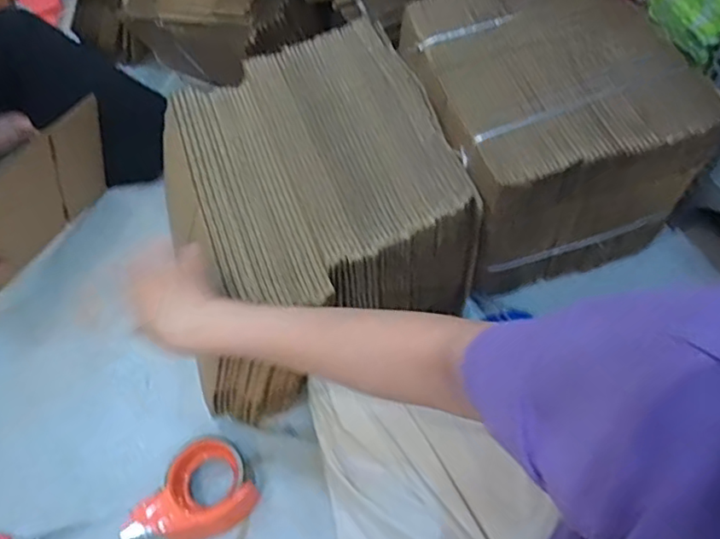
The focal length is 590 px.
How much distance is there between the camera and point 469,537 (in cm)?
57.2

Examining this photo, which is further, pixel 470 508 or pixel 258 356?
pixel 470 508

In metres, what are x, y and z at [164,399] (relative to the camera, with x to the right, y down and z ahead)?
(-0.263, 0.174, 0.804)

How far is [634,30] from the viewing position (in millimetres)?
744

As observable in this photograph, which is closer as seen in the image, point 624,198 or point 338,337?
point 338,337

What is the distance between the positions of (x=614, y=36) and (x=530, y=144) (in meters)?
0.205

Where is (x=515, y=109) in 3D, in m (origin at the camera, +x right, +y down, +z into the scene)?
(0.181, -0.186, 0.675)

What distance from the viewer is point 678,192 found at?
2.482ft

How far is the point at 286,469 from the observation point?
0.749 m

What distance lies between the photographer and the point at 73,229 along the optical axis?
0.943 meters

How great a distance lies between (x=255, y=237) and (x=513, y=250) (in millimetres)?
329

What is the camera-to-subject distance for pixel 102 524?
0.722 m

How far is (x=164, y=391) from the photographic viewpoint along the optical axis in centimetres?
81.0

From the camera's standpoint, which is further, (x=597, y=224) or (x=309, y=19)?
(x=309, y=19)

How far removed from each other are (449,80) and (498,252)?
223mm

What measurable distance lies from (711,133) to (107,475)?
830 mm

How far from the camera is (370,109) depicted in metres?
0.702

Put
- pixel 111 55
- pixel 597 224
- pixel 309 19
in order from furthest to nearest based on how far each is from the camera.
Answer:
pixel 111 55
pixel 309 19
pixel 597 224

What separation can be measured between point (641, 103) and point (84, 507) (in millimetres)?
813

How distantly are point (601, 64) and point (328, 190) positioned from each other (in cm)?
36.8

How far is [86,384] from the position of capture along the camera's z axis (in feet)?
2.725

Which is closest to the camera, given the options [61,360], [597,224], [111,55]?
[597,224]

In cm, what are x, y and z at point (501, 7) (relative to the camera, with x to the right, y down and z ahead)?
(18.7, -34.8, 76.7)
